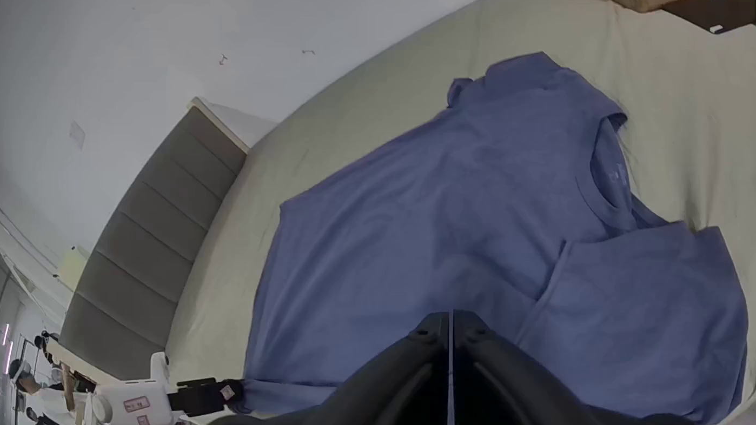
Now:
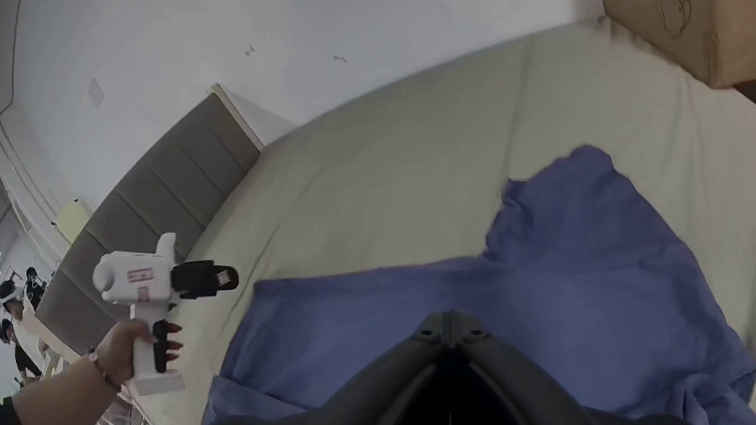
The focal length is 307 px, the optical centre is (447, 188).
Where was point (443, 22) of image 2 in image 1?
[398, 2]
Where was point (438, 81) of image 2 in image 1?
[401, 53]
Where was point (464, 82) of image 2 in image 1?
[424, 50]
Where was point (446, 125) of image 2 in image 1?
[413, 84]
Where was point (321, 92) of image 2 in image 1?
[295, 86]
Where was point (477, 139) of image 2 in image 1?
[440, 88]
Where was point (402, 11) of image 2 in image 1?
out of view
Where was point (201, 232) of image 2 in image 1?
[205, 234]
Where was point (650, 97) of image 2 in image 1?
[583, 27]
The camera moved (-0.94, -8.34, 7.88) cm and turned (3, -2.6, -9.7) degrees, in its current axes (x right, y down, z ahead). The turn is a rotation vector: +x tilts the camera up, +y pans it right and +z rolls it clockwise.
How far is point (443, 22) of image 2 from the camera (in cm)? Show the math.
In image 1: (398, 2)
Lens distortion: too large to triangulate
Depth by eye ≈ 92.4 cm
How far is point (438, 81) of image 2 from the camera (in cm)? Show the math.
In image 1: (401, 53)
Lens distortion: too large to triangulate
Depth by eye ≈ 85.9 cm
